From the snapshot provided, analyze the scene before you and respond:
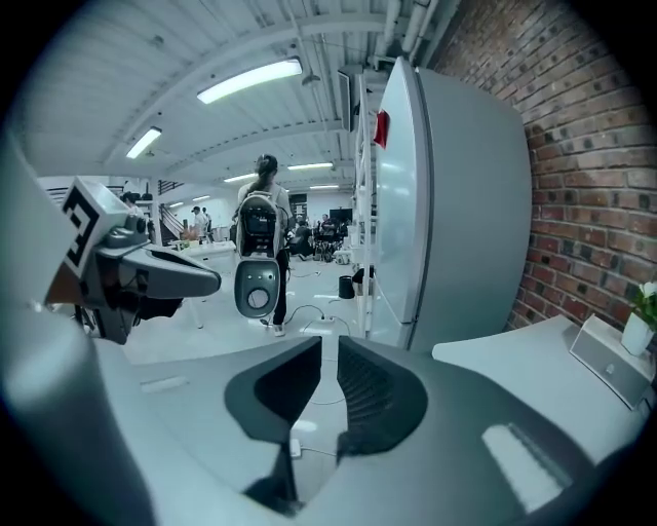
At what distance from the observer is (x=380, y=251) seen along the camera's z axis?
29.14 inches

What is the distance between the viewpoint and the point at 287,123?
236.1cm

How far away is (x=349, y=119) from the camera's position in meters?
1.868

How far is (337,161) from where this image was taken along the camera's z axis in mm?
3887

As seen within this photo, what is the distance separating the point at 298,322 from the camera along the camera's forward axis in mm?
1476

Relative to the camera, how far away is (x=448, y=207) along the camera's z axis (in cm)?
34.7

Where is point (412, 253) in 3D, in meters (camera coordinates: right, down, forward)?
(0.214, -0.021, 0.387)

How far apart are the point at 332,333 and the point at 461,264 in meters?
1.198

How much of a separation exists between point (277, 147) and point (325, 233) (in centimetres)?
246.3

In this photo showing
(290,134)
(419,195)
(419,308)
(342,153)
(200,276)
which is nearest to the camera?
(200,276)

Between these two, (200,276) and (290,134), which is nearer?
(200,276)

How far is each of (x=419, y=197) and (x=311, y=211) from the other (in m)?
4.249

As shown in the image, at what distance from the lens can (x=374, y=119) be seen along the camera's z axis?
78.1cm

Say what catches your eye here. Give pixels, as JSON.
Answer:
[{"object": "backpack", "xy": [261, 204]}]

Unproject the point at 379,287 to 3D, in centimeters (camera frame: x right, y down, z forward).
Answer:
(23.3, 12.8, 73.8)

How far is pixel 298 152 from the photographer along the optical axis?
3.496 metres

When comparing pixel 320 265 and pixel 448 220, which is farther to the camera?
pixel 320 265

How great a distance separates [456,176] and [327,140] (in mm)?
3653
